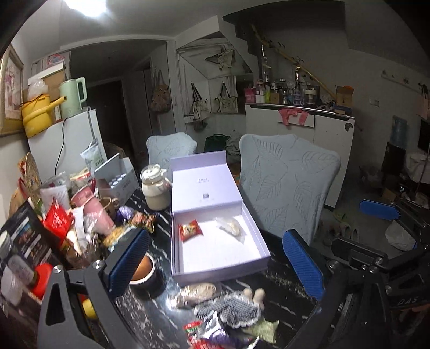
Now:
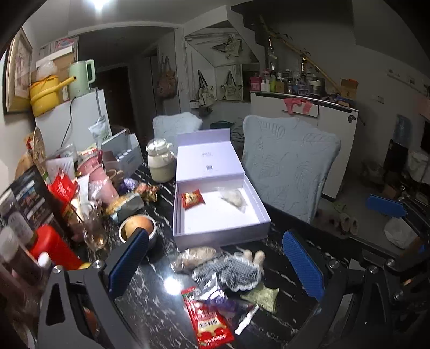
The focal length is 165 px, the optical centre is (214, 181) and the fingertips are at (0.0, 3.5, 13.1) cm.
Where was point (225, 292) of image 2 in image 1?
[226, 331]
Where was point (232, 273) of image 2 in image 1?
[232, 312]
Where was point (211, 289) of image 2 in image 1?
[213, 328]
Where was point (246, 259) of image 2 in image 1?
[246, 297]
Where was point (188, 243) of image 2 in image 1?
[188, 280]
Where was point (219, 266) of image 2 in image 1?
[220, 306]
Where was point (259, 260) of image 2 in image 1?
[259, 298]
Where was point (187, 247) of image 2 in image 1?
[187, 283]
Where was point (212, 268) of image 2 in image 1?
[213, 309]
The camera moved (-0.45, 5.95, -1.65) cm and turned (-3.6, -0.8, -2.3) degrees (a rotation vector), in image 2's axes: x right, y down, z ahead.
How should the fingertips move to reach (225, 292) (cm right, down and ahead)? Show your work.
In image 1: (226, 331)
Lens distortion: too large to triangulate
Depth by eye: about 25.7 cm
Right of the camera: about 2.0 cm
Down from the camera: about 20.8 cm
Offset = (right, down, depth) - fingertips = (2.0, 20.8, 25.7) - (0.0, 3.5, 13.1) = (2.0, 17.3, 12.6) cm
Between the fingers? no
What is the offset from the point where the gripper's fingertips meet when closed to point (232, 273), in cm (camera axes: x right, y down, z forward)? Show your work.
In image 1: (232, 312)
Lens distortion: too large to triangulate
Depth by eye: about 25.3 cm
Right of the camera: about 3.0 cm
Down from the camera: about 15.8 cm
Offset = (right, down, depth) - fingertips = (3.0, 15.8, 25.3) - (0.0, 3.5, 13.1) = (3.0, 12.3, 12.2) cm
Between the fingers? no
